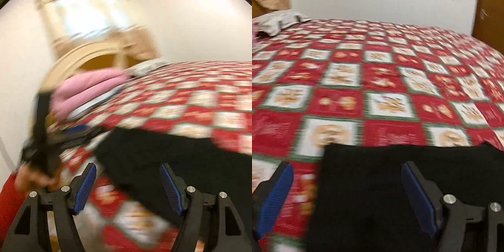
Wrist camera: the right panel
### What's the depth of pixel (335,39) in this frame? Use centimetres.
Approximately 64.0 cm.

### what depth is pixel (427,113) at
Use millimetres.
The depth is 315 mm.

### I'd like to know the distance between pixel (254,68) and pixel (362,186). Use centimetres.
Somewhere around 47.3 cm.

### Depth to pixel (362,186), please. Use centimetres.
Looks like 16.9 cm.

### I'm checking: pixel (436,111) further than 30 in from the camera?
no

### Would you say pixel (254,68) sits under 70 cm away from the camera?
yes

